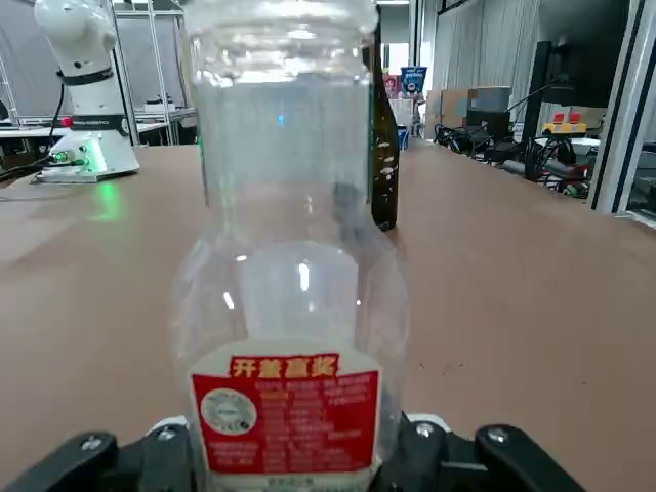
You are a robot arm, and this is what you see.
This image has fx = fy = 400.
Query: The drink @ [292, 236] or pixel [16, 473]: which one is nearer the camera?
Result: The drink @ [292, 236], it seems.
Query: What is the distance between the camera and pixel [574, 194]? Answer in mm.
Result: 749 mm.
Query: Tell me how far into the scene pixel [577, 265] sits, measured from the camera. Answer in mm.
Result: I'd say 453 mm.
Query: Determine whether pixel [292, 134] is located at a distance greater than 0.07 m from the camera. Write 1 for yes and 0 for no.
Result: 1
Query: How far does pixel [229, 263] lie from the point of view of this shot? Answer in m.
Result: Roughly 0.107 m from the viewpoint.
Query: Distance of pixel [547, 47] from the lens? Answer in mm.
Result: Depth: 1205 mm.
